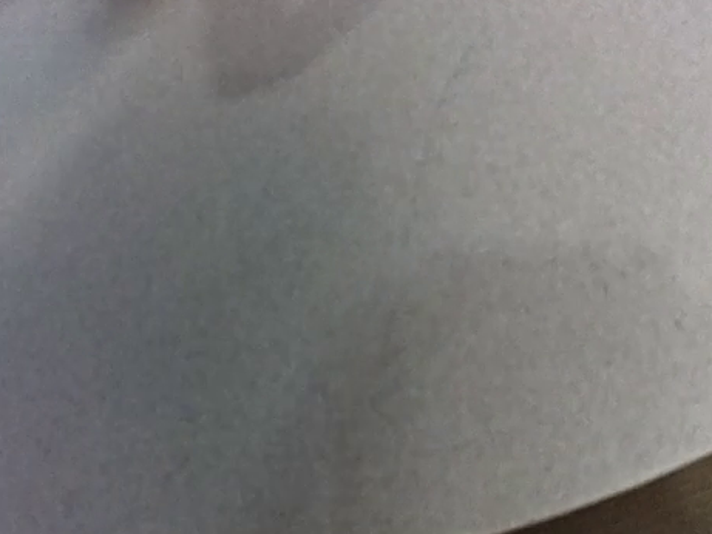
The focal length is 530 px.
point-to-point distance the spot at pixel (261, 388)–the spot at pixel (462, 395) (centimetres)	2
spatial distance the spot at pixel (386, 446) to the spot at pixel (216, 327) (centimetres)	2
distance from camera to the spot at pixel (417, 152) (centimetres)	6
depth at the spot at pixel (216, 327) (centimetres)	6
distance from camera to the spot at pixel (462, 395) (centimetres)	5
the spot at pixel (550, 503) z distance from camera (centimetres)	4
